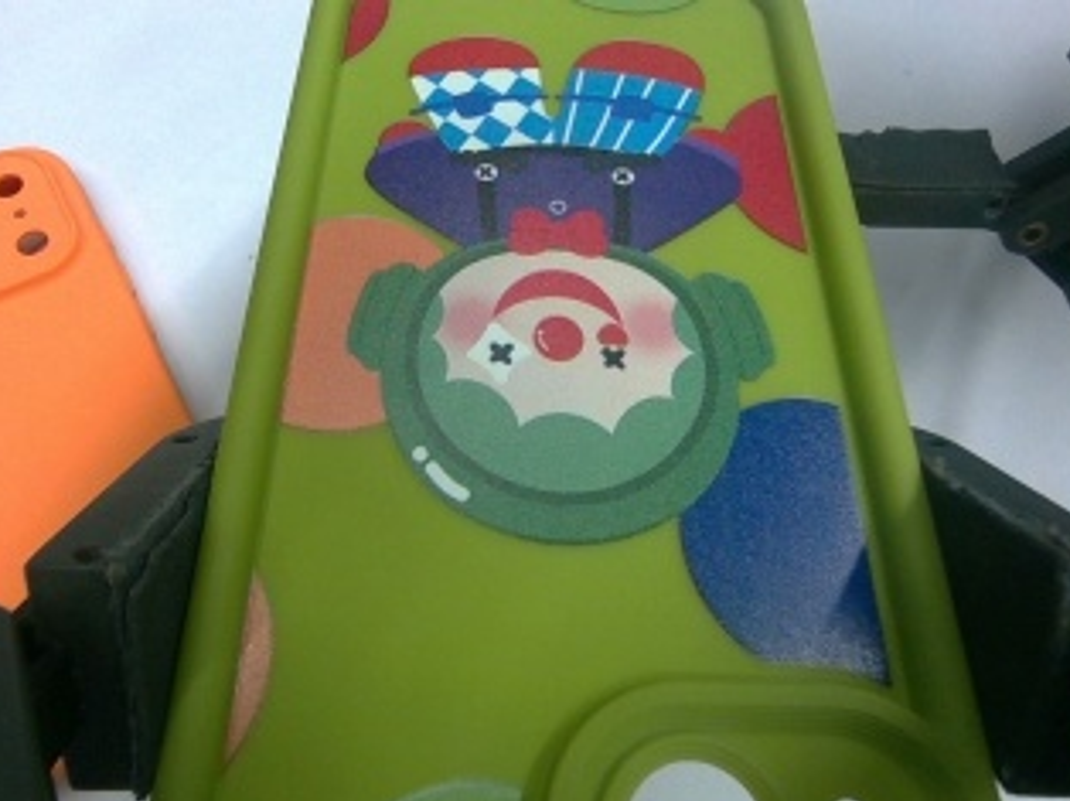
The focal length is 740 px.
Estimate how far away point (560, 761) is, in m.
0.061
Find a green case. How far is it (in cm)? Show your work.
Pixel: (574, 584)
Edge pixels: (230, 409), (901, 409)
Span in pixels = 901 - 230 = 671 px
Actual span: about 6.8 cm
Depth = focal length * actual span / span in pixels = 740 * 6.8 / 671 = 7.5 cm
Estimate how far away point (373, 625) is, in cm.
6.7
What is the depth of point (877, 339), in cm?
7.9
